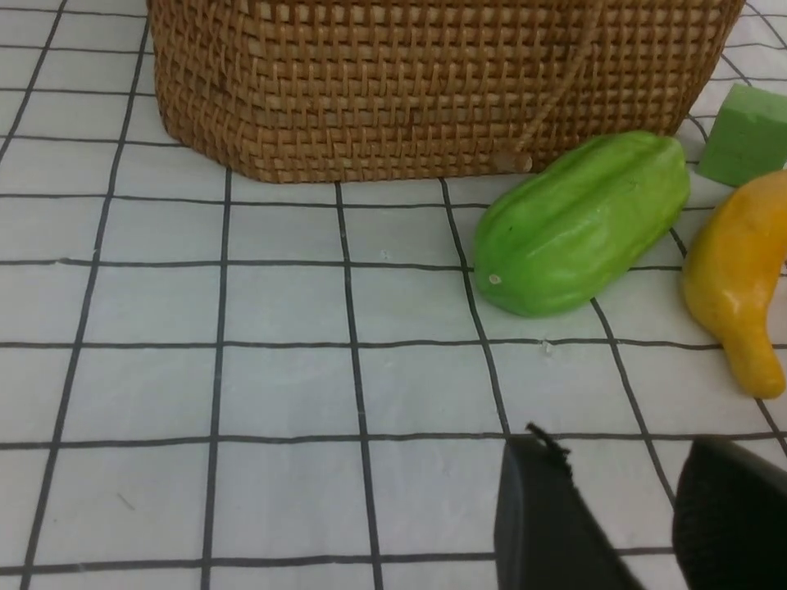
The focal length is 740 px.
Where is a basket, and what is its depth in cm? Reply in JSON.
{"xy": [321, 91], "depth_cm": 29.8}
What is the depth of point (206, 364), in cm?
25.4
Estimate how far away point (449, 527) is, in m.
0.22
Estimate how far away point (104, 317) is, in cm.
26.5
